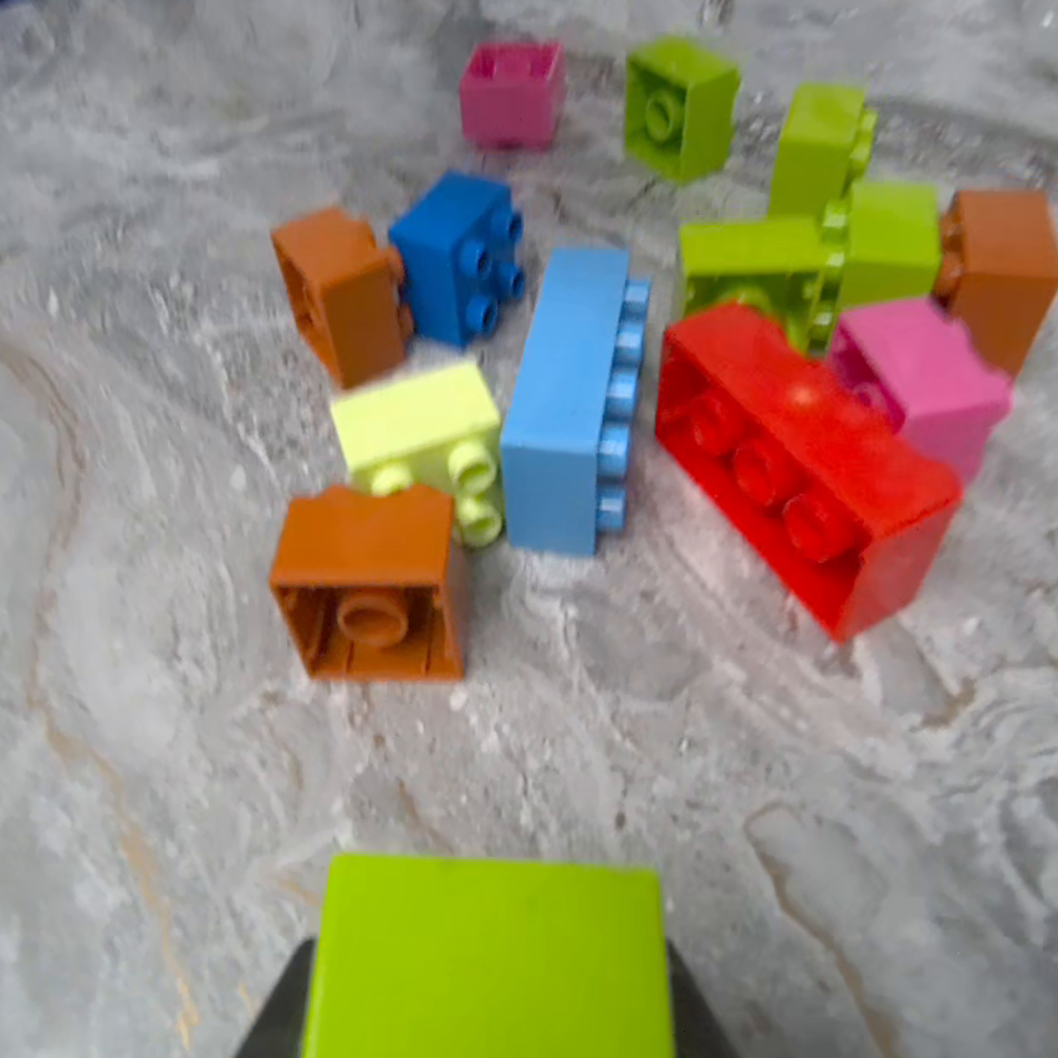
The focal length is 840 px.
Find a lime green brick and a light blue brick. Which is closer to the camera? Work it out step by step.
Lime green brick: at (489, 971), depth ≈ 7.3 cm
Light blue brick: at (579, 369), depth ≈ 16.9 cm
Depths: 7.3 < 16.9
Closer: lime green brick
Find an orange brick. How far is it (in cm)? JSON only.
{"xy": [1002, 261], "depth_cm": 18.1}
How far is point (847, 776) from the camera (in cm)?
14.4
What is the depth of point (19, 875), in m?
0.145
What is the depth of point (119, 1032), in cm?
12.8
